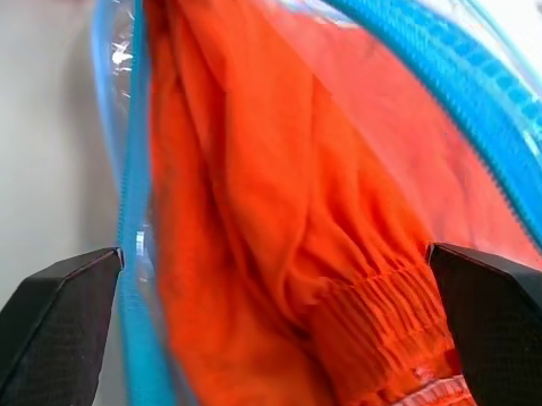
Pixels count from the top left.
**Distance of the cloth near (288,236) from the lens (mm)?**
Close to 121mm.

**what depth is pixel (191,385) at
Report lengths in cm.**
10.6cm, roughly.

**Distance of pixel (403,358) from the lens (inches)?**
4.3in or so.

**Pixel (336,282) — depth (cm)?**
It's roughly 12.1cm from the lens.

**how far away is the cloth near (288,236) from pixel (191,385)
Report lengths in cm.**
It comes to 4.5cm.

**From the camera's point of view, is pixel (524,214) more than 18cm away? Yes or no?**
No.

